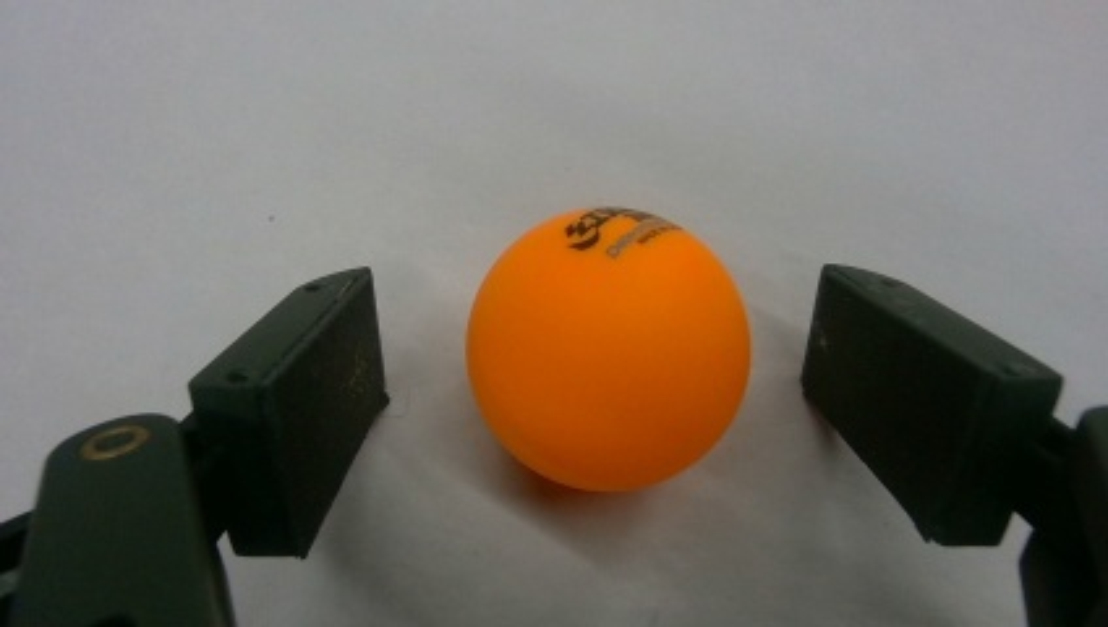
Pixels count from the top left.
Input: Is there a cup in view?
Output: No, there is no cup in view.
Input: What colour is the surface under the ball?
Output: The surface is a pale greyish white.
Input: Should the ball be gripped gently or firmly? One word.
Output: Gently
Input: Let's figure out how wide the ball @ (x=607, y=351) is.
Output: 0.040 m
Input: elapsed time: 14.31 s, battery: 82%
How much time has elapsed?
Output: The elapsed time is 14.31 s.
